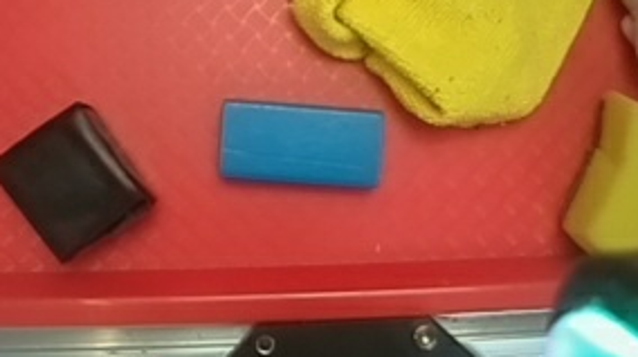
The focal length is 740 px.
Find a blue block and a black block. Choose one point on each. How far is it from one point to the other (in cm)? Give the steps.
Blue block: pixel (304, 144), depth ≈ 28.8 cm
Black block: pixel (70, 182), depth ≈ 28.1 cm
Gap in the image plane ≈ 9.0 cm
Depth gap = 28.8 - 28.1 = 0.7 cm
Straight-line distance = √(gap in the image plane² + depth gap²) = √(9.0² + 0.7²) = 9.0 cm
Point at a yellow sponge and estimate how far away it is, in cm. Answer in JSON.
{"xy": [636, 178], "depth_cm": 28.5}
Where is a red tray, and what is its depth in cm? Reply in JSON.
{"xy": [281, 279], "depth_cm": 28.9}
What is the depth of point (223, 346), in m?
0.295
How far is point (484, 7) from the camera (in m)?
0.288
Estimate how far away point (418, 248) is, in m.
0.299
